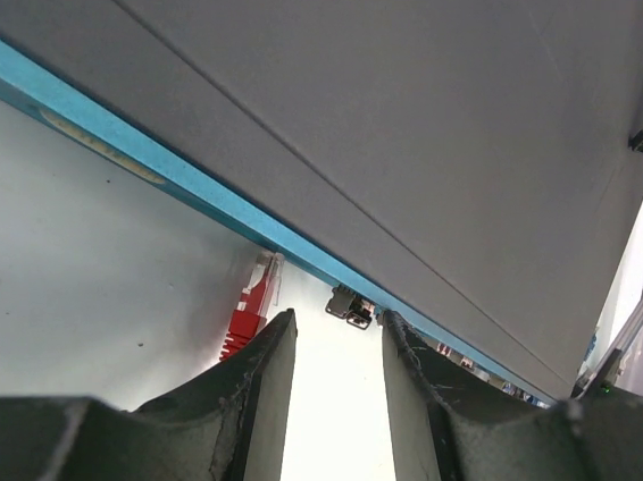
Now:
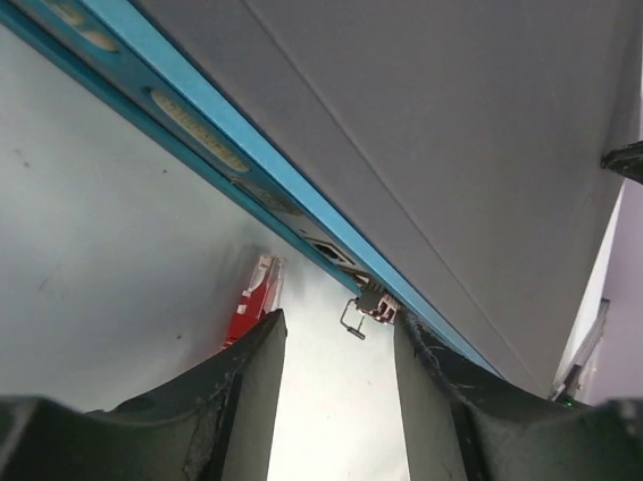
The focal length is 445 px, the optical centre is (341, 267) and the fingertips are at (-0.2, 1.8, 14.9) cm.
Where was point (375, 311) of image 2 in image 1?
[345, 314]
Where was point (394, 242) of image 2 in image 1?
[355, 245]
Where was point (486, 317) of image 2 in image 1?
[484, 312]
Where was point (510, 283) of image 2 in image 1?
[513, 274]
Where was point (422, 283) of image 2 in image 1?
[395, 284]
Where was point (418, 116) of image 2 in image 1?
[372, 108]
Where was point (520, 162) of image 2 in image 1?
[515, 147]
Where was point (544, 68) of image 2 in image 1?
[542, 42]
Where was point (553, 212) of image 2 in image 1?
[565, 196]
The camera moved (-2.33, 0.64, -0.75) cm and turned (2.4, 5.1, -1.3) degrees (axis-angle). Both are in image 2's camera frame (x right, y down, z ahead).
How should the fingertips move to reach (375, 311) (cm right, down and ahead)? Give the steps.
Same point in image 1: (345, 314)
Lens distortion: small
Corrected for the turn = (345, 314) rotated by (-2.4, -5.1, 1.3) degrees = (304, 333)
Disparity in x = 304 - 375 = -71 px
Pixels from centre = 304 - 341 = -37 px
Depth = (focal length * move right - pixels from centre * move ahead) / disparity = (445 * (-2.33) - (-37) * (-0.75)) / (-71) = (-1036.85 - 27.75) / (-71) = -1064.6 / (-71) = 15.0 cm
Right of the camera = (x - centre x) * depth / focal length = (375 - 341) * 15.0 / 445 = 1.1 cm
Down from the camera = (y - centre y) * depth / focal length = (311 - 267) * 15.0 / 445 = 1.5 cm
From the fingertips = (right, down, depth) - fingertips = (1.1, 1.5, 15.0) - (-0.2, 1.8, 14.9) = (1.3, -0.3, 0.1) cm
Between the fingers? yes
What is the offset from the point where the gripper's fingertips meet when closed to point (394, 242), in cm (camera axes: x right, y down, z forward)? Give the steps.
Same point in image 1: (355, 245)
Lens distortion: small
Corrected for the turn = (355, 245) rotated by (-2.4, -5.1, 1.3) degrees = (316, 264)
Disparity in x = 316 - 394 = -78 px
Pixels from centre = 316 - 341 = -25 px
Depth = (focal length * move right - pixels from centre * move ahead) / disparity = (445 * (-2.33) - (-25) * (-0.75)) / (-78) = (-1036.85 - 18.75) / (-78) = -1055.6 / (-78) = 13.5 cm
Right of the camera = (x - centre x) * depth / focal length = (394 - 341) * 13.5 / 445 = 1.6 cm
Down from the camera = (y - centre y) * depth / focal length = (242 - 267) * 13.5 / 445 = -0.8 cm
From the fingertips = (right, down, depth) - fingertips = (1.6, -0.8, 13.5) - (-0.2, 1.8, 14.9) = (1.8, -2.6, -1.4) cm
Between the fingers? no
